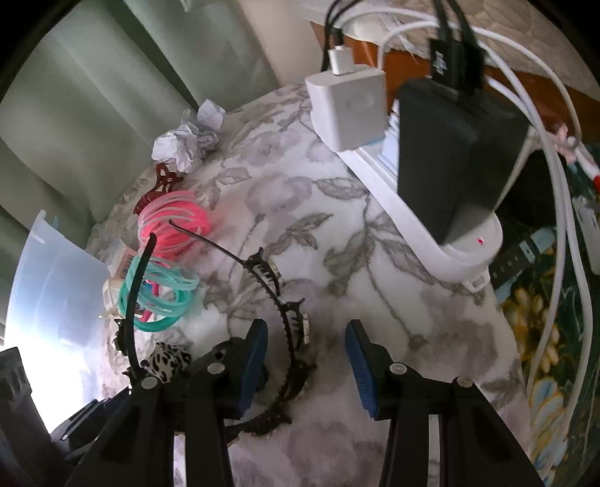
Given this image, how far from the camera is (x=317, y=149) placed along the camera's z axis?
0.194m

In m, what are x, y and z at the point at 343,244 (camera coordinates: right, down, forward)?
(0.025, -0.012, 0.146)

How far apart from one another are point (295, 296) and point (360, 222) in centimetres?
6.4

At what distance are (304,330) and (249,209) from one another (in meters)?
0.115

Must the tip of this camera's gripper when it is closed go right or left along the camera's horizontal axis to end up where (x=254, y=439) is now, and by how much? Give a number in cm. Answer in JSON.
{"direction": "left", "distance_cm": 3.2}

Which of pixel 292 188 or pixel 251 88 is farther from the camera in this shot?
pixel 251 88

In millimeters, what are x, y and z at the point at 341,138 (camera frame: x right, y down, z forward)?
(24, -79, 129)

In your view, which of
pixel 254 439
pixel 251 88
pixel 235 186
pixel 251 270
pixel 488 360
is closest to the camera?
pixel 488 360

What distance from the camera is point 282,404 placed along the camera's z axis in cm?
11.8

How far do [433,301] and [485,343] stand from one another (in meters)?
0.041

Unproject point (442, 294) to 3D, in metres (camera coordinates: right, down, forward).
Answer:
(0.077, 0.017, 0.111)

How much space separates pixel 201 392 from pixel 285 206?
0.478 ft

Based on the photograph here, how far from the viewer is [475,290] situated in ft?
0.339

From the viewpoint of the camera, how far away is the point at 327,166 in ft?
0.589

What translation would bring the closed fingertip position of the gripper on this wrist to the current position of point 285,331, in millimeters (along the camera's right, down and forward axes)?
(-12, 4, 7)

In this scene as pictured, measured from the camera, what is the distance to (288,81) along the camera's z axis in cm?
29.1

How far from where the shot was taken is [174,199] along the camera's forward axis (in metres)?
0.165

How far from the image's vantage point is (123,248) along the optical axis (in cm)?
22.4

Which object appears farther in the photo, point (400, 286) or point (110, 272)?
point (110, 272)

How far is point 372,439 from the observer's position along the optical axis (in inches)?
3.63

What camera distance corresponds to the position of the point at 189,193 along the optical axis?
0.180 metres

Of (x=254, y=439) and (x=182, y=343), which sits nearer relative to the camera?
(x=254, y=439)

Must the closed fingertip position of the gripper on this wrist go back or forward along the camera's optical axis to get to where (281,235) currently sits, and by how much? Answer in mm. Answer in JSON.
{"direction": "forward", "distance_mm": 37}

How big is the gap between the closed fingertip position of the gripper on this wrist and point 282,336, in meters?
0.017

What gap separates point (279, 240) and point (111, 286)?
0.209 m

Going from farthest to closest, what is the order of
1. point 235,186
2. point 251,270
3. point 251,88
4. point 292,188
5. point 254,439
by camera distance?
point 251,88 → point 235,186 → point 292,188 → point 251,270 → point 254,439
